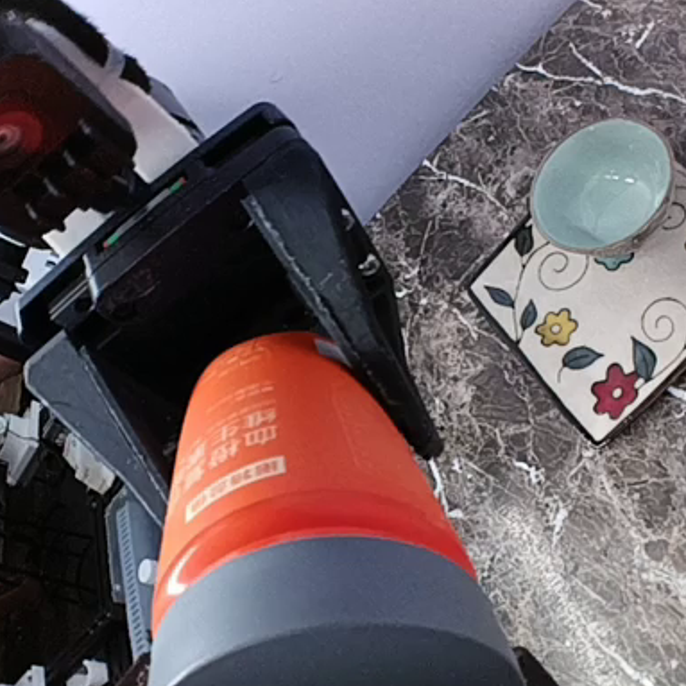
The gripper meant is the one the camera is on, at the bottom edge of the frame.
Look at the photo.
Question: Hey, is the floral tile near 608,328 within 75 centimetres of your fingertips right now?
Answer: Yes.

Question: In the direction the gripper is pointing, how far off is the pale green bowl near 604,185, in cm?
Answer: 39.3 centimetres.

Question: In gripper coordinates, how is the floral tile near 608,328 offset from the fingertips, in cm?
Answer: Right: 20.8 centimetres, down: 7.0 centimetres, forward: 34.3 centimetres.

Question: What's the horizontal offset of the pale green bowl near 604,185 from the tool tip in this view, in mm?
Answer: Right: 212 millimetres.

